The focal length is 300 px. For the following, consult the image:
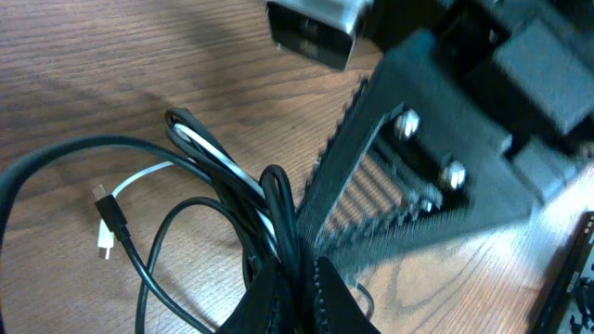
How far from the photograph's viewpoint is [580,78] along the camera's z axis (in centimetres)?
7.4

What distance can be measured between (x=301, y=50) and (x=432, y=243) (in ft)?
0.357

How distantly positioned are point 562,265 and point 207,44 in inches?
22.84

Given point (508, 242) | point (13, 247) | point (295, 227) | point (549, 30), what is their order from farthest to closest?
point (508, 242), point (13, 247), point (295, 227), point (549, 30)

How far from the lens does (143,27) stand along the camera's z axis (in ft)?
0.860

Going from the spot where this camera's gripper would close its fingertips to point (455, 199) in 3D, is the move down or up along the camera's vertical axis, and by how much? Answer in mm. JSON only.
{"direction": "up", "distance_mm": 24}

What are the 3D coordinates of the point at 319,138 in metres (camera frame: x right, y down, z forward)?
(0.021, -0.030, 0.314)

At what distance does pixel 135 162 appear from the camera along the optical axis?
0.231m

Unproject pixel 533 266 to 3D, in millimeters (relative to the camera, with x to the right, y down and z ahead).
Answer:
(329, 140, 419)

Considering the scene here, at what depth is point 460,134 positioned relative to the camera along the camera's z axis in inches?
3.36

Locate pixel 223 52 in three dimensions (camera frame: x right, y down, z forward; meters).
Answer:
(-0.074, -0.111, 0.291)

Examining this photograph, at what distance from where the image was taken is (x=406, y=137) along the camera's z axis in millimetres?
93

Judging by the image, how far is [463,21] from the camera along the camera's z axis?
0.268 ft

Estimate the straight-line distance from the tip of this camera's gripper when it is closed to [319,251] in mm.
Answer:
11

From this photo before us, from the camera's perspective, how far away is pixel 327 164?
0.323 feet

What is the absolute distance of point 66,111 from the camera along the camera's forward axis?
219mm

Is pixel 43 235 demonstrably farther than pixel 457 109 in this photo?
Yes

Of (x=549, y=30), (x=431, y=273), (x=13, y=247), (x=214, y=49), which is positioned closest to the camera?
(x=549, y=30)

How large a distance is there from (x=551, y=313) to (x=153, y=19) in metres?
0.577

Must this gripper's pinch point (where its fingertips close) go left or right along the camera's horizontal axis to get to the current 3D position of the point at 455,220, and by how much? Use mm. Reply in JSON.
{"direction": "right", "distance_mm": 48}

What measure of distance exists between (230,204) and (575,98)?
12.4 centimetres

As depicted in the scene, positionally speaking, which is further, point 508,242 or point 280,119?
point 508,242

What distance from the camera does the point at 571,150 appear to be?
0.277 feet

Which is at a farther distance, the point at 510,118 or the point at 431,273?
the point at 431,273

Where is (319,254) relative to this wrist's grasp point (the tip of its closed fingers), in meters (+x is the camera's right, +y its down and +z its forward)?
(0.008, -0.005, 0.005)

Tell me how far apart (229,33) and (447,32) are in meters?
0.258

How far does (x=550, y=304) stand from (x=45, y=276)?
0.555m
